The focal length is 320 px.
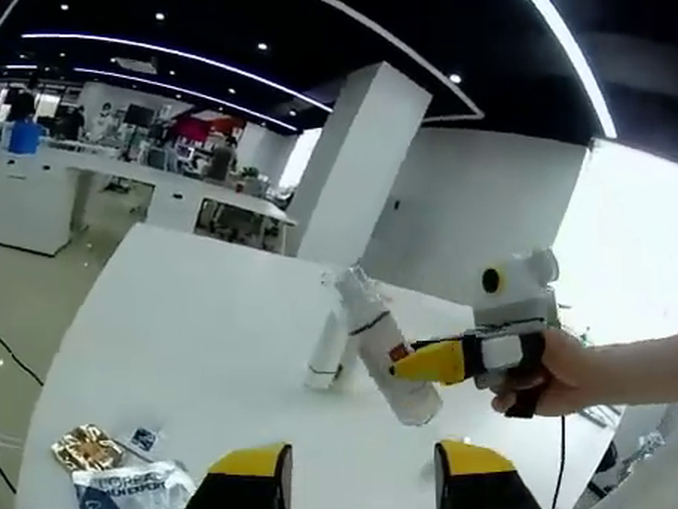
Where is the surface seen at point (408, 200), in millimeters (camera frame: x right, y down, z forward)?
(842, -684, 3797)

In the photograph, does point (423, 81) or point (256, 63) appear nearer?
point (423, 81)

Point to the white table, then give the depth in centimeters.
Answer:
(197, 340), 44.6 centimeters

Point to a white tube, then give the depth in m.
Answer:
(329, 349), 0.447 m

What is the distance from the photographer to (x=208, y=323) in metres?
0.510

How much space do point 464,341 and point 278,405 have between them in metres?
0.282

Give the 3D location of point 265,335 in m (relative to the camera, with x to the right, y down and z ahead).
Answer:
(-0.135, 0.144, 0.547)

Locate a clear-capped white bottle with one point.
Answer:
(382, 347)

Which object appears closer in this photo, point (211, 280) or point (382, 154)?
point (211, 280)

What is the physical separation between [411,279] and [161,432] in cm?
333.1

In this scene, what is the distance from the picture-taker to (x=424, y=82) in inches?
116.10

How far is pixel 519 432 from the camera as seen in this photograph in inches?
19.70

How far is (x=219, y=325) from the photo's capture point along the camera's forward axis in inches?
20.48

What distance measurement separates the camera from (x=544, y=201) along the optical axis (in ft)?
7.813

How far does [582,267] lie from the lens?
199.3cm

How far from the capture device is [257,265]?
0.947 m

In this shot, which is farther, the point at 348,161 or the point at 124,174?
the point at 348,161

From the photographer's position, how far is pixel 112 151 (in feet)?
13.797

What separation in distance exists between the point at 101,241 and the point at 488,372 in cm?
322.3

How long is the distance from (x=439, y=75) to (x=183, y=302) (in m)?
3.013
